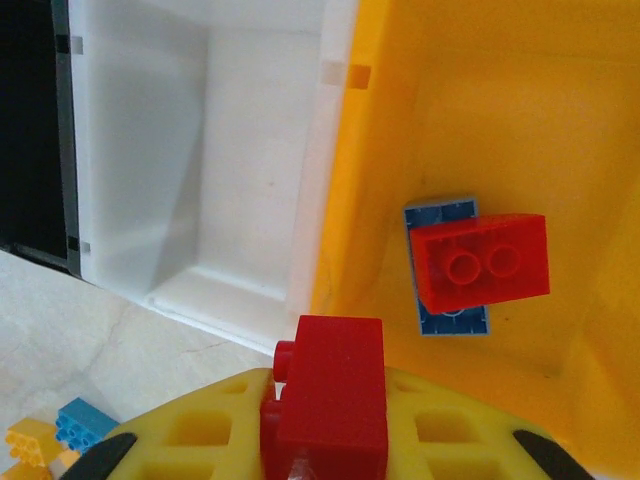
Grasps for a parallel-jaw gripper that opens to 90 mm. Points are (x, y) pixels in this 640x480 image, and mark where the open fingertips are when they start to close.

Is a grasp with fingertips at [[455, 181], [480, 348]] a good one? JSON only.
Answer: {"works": true}

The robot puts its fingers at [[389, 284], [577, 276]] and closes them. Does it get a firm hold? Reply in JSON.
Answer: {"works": false, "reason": "blocked"}

